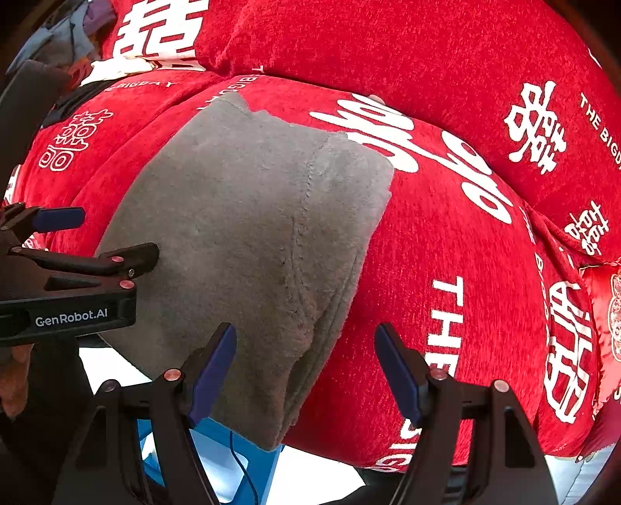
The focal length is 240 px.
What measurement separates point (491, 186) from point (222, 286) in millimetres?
452

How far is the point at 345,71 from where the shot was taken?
32.4cm

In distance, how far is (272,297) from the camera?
139 millimetres

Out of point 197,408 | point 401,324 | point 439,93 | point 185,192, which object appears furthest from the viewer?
point 439,93

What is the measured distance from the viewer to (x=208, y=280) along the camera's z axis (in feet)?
0.466

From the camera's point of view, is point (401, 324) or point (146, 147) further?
point (146, 147)

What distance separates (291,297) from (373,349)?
0.093m

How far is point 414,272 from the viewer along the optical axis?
0.207 m

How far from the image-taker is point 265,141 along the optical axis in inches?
7.84

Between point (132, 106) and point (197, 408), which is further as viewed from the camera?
point (132, 106)

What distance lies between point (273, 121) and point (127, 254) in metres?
0.197

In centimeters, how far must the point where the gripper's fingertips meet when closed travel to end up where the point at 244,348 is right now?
3.8

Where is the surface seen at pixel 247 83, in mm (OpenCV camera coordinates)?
(-112, -354, 358)

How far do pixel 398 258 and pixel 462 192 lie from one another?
0.600 feet

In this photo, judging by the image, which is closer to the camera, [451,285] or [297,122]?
[451,285]

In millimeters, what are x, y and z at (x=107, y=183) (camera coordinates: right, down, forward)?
(-255, -106, 217)

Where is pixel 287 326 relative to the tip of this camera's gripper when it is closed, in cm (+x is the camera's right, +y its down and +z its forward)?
(-1.1, -0.2, 0.3)

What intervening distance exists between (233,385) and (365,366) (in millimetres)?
106

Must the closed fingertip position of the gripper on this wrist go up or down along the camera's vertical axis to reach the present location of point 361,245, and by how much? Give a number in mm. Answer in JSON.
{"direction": "up", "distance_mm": 49}

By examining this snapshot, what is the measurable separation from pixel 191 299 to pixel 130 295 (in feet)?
0.192

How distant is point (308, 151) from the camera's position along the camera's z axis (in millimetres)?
193

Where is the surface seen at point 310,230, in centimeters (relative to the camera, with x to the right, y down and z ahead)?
(0.4, -2.2, 15.4)

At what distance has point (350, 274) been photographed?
0.481 ft

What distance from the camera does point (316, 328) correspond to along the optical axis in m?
0.138

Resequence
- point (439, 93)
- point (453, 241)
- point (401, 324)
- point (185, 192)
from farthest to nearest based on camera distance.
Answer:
point (439, 93)
point (453, 241)
point (401, 324)
point (185, 192)

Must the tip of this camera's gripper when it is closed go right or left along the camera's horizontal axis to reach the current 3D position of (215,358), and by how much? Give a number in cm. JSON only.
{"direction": "left", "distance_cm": 3.7}

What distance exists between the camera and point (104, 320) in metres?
0.072
